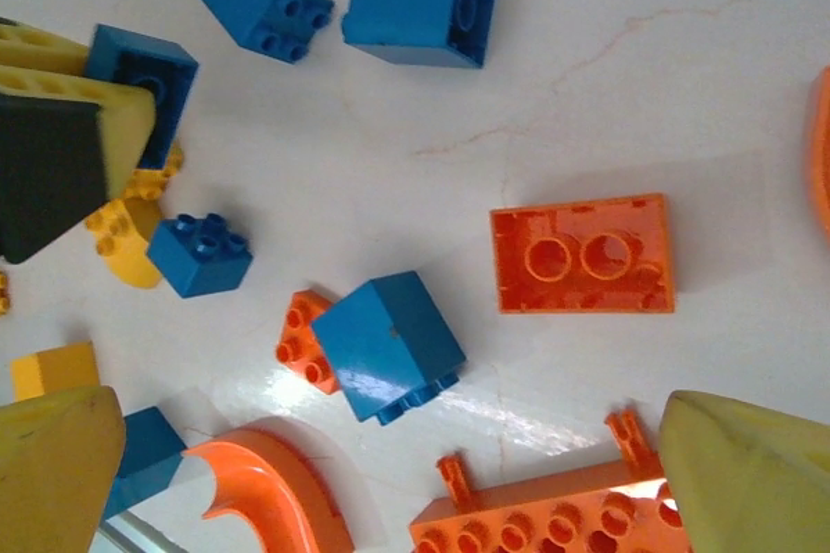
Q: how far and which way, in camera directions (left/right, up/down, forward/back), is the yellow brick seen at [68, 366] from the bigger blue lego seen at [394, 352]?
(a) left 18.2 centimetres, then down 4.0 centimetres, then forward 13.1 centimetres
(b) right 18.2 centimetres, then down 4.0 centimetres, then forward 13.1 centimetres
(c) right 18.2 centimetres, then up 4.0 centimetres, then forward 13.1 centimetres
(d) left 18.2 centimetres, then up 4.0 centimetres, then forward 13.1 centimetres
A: a
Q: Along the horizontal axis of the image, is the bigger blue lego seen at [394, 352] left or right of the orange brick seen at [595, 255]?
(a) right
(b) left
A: b
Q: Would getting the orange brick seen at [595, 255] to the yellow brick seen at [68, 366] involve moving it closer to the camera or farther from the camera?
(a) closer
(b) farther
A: b
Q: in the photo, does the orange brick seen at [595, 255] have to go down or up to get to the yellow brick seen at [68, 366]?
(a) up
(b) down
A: b
